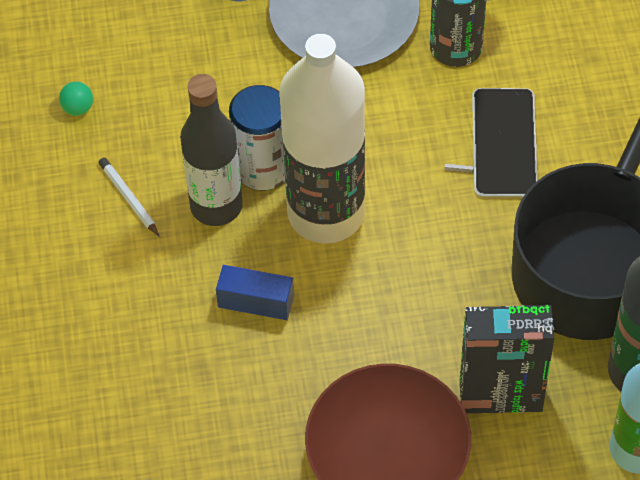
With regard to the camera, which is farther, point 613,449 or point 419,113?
point 419,113

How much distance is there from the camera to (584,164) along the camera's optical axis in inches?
87.88

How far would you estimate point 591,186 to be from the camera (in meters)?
2.265

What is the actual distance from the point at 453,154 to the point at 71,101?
443 millimetres

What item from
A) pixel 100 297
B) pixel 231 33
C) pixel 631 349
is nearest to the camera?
pixel 631 349

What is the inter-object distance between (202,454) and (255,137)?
1.146 feet

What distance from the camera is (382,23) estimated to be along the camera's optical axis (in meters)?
2.449

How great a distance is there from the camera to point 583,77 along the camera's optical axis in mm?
2408

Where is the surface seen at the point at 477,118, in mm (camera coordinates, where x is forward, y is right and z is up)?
(2371, 182, 140)

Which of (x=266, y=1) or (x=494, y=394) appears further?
(x=266, y=1)

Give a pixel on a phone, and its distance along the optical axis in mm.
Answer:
(504, 142), 2353 mm

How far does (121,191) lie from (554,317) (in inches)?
20.14

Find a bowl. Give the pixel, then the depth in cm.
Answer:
[388, 427], 217.5 cm

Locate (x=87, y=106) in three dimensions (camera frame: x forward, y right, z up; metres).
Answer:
(2.373, -0.268, 0.154)

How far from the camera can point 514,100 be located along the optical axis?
7.817 feet

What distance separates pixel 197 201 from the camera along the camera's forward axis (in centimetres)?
227.8

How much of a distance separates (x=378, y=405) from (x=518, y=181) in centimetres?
32.3

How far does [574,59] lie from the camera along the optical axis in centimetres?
242.1

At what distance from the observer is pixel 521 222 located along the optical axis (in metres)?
2.242
